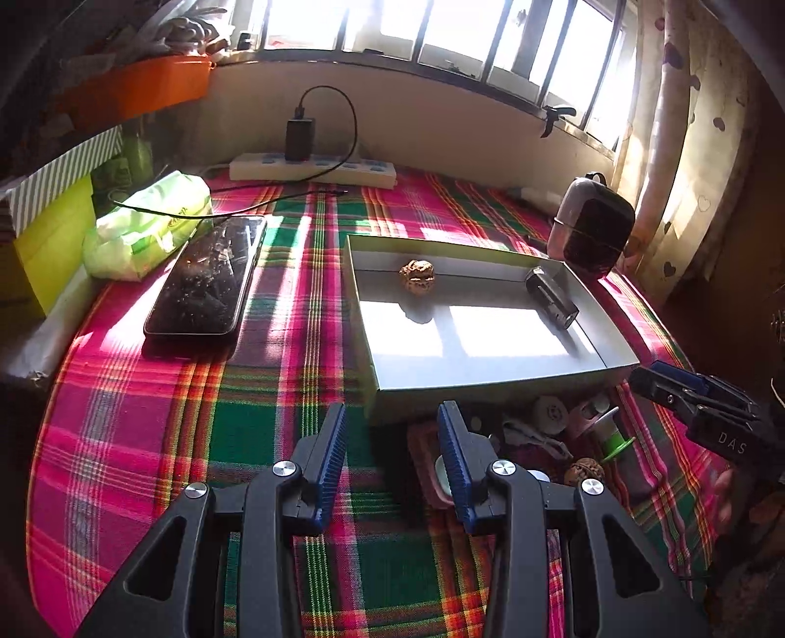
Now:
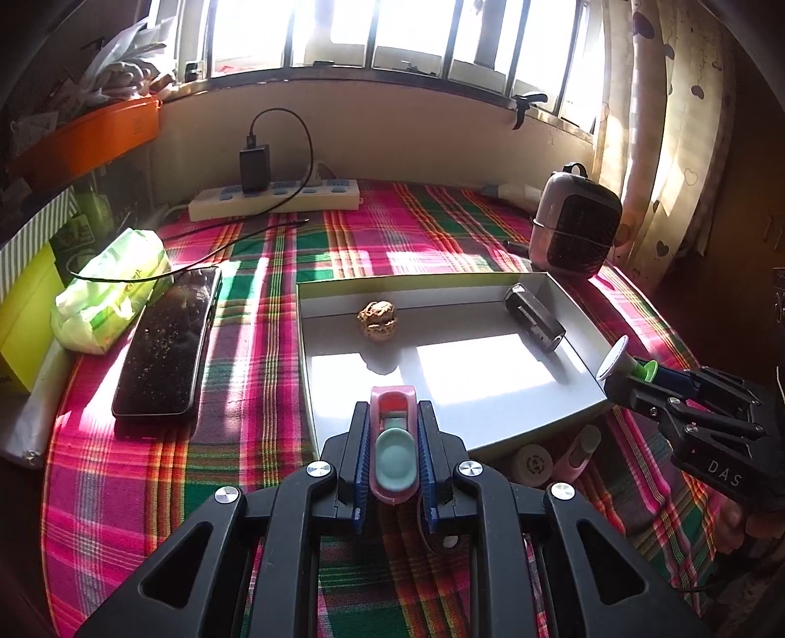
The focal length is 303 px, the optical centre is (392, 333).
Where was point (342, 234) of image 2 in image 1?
[379, 207]
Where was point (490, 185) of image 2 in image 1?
[514, 187]
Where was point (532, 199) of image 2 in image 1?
[552, 204]
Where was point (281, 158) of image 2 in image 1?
[323, 135]
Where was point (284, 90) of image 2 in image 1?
[332, 71]
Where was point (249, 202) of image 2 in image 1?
[292, 169]
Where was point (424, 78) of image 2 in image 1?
[464, 79]
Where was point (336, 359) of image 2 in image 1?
[377, 305]
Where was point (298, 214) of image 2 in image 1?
[337, 185]
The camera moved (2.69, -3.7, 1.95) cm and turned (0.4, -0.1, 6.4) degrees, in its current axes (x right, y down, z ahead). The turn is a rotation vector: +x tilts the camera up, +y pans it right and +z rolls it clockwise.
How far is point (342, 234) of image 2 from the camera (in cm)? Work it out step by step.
Same point in image 1: (379, 207)
Lens distortion: too large to triangulate
Depth by eye ≈ 34.4 cm
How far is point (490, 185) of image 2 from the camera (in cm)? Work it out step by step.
Same point in image 1: (514, 187)
Lens distortion: too large to triangulate
Depth by eye ≈ 54.4 cm
